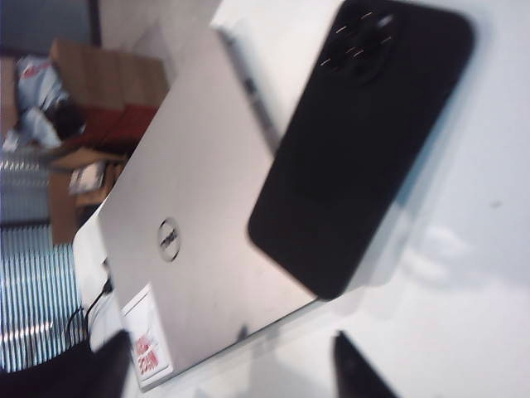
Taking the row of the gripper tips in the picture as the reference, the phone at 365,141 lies above it.
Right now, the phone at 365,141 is 14 cm from the gripper tips.
